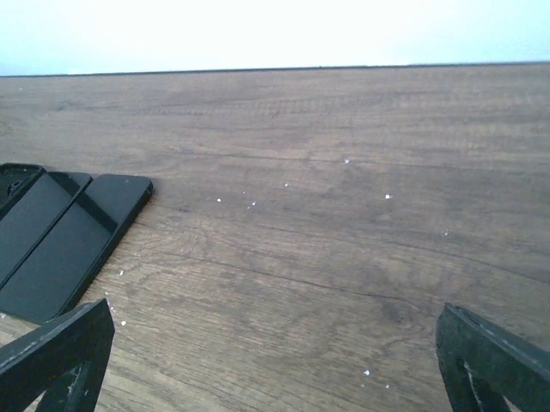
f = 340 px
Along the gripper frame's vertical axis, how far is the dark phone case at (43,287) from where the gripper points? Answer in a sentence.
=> The up/down move of the end effector in its own frame that lines it up with the dark phone case at (43,287) is 9.4 cm down.
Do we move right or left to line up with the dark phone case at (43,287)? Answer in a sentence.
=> Aligning the TCP with the dark phone case at (43,287) requires a shift to the left.
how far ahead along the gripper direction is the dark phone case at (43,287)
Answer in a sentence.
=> The gripper's remaining advance to be level with the dark phone case at (43,287) is 13.2 cm.
